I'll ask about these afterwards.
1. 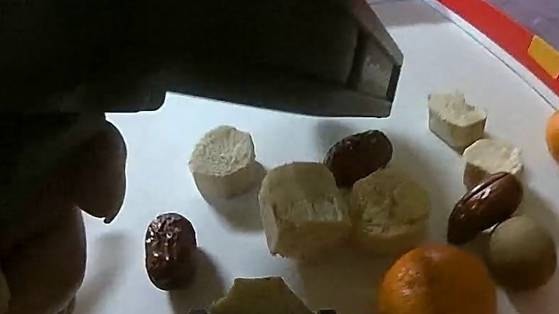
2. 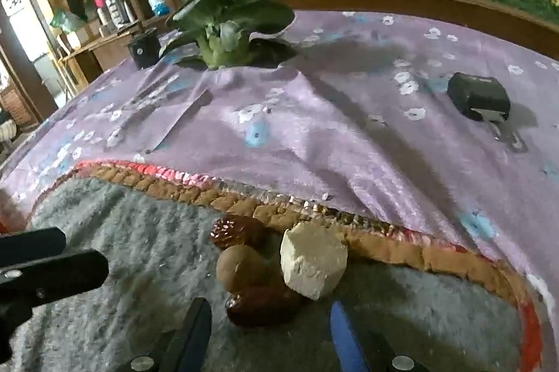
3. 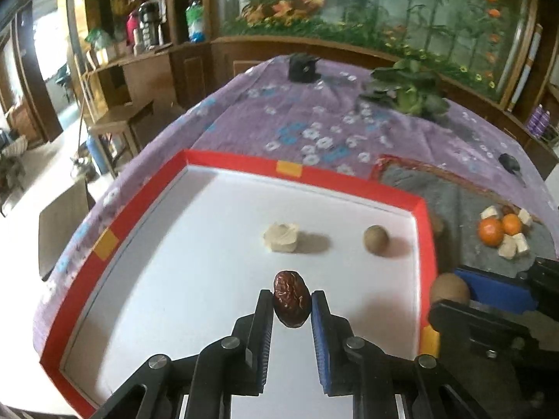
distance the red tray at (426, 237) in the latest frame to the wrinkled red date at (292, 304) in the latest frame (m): 0.139
